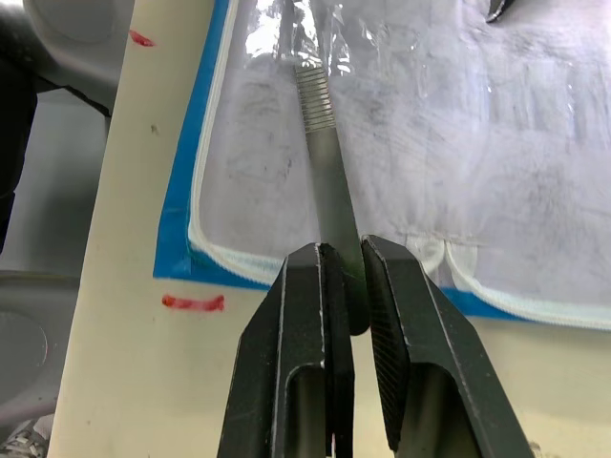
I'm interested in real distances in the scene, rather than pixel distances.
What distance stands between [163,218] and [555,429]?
160 millimetres

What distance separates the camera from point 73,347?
0.416 ft

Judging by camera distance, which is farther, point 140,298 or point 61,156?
point 61,156

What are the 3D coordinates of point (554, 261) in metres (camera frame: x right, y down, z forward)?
(0.093, 0.013, 0.139)

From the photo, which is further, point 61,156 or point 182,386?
point 61,156

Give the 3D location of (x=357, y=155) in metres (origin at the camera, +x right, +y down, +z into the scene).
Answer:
(0.019, -0.026, 0.138)

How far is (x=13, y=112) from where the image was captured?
0.251 meters

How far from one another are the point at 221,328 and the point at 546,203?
13.1 cm

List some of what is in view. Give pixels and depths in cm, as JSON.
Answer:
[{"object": "slim silvery instrument", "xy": [319, 171], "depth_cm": 11.9}]

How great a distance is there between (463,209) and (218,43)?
11.1cm

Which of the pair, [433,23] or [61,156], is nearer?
[433,23]

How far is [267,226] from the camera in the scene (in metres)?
0.131

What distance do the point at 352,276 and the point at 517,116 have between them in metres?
0.105

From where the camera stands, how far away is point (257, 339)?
0.212ft

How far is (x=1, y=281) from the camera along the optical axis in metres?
0.239

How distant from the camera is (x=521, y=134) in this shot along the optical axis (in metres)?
0.146

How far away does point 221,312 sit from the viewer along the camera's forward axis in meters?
0.133

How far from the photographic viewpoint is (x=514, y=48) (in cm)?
15.2
